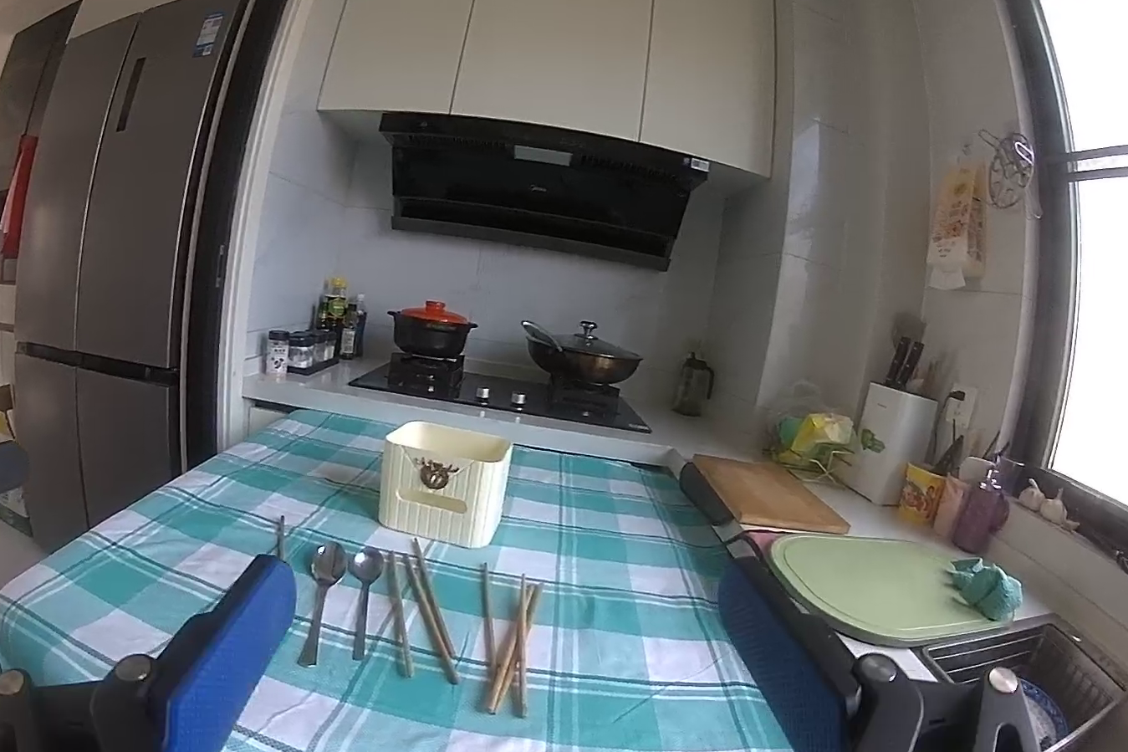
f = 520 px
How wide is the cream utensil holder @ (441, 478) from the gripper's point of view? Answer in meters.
I'd say 0.167 meters.
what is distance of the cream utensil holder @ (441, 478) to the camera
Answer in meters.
Looks like 0.661 meters.
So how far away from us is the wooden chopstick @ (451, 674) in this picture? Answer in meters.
About 0.421 meters.
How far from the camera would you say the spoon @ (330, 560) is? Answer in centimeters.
It's 55.0 centimeters away.
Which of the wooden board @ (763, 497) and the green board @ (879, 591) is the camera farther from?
That's the wooden board.
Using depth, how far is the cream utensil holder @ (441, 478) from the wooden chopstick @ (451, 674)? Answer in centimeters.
Somewhere around 28.5 centimeters.
